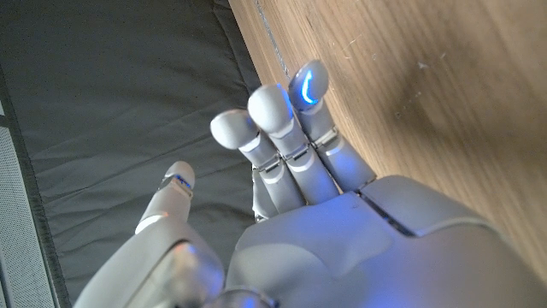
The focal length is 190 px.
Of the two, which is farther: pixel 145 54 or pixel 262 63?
pixel 145 54

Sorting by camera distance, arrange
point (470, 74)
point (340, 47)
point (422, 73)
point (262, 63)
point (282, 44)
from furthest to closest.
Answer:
point (262, 63) → point (282, 44) → point (340, 47) → point (422, 73) → point (470, 74)

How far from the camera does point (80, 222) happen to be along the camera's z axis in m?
0.62

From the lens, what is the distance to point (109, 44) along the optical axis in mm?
656

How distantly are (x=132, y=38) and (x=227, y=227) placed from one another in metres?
0.68

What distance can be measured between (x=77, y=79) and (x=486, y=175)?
97.9cm

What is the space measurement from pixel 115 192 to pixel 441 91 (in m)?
0.80

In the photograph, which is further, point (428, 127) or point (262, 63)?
point (262, 63)

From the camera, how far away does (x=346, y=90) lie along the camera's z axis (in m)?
0.20

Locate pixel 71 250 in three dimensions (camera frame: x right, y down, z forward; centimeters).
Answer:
(-63.8, 27.0, 61.3)

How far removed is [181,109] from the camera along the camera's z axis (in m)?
0.64

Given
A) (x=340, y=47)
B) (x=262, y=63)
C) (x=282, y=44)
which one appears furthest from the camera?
(x=262, y=63)

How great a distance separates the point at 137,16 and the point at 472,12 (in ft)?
2.93

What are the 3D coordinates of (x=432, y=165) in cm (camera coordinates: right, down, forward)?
(11.4, 0.4, 13.3)

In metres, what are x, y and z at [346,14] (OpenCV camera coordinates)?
(0.065, -0.111, 0.159)

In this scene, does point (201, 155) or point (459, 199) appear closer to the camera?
point (459, 199)

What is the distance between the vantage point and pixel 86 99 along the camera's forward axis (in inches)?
25.31

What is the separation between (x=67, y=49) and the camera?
2.149ft

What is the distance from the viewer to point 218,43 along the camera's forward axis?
65.7 cm

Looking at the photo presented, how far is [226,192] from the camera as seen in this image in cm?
62.5

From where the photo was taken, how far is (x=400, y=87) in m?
0.14

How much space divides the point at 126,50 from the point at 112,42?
0.06 m

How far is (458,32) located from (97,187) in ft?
2.81
